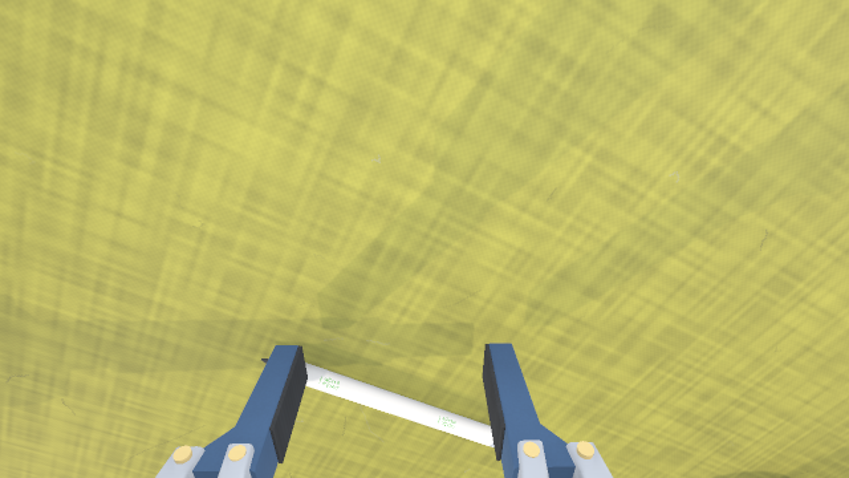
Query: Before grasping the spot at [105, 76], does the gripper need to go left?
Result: Yes
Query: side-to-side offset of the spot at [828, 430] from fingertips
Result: I'd say 206 millimeters to the right.
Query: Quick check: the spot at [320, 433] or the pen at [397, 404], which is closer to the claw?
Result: Pretty sure it's the pen at [397, 404].
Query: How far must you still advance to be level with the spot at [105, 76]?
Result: Approximately 11 millimeters.
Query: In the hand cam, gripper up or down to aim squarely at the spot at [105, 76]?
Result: Shift up.
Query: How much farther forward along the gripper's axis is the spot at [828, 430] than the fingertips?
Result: Estimated 12 millimeters.
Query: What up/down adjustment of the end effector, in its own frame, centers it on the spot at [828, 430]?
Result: 61 millimeters down in the tool frame.
